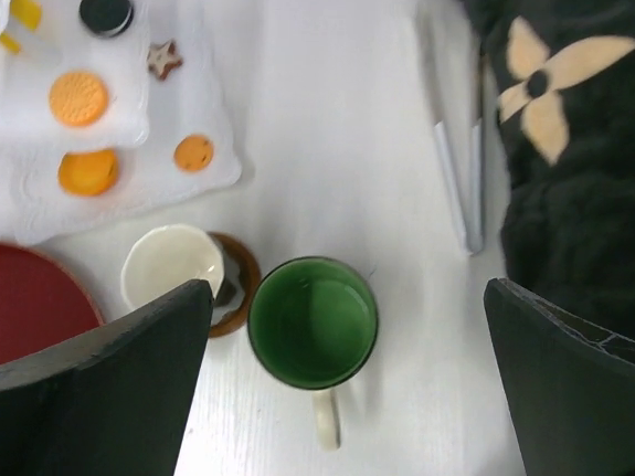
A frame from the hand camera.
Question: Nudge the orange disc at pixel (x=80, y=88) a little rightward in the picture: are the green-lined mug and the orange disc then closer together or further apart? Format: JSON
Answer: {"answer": "closer together"}

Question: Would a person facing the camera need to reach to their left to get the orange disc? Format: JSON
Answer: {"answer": "no"}

